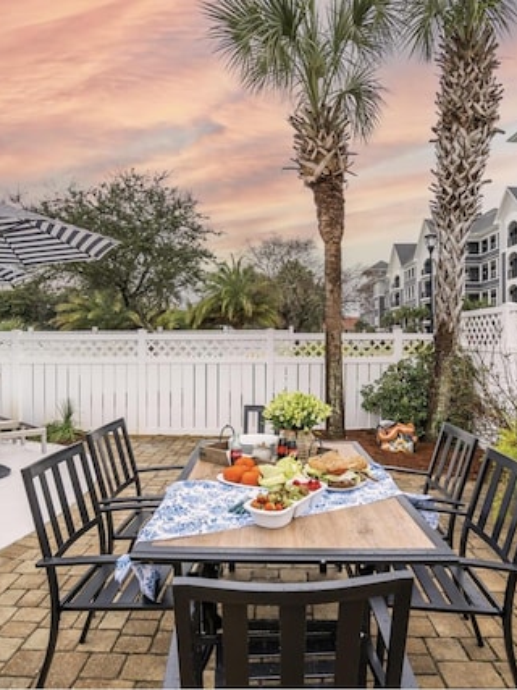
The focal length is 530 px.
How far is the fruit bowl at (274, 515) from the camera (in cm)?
189.6
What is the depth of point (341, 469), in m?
2.498
